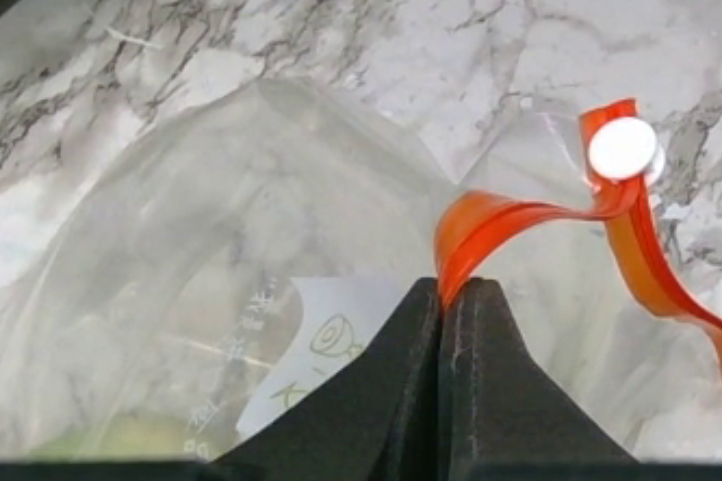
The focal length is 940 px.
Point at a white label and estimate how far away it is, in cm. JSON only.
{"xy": [350, 304], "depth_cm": 36.3}
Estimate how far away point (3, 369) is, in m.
0.343
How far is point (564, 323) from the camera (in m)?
0.367
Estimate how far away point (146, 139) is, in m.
0.381
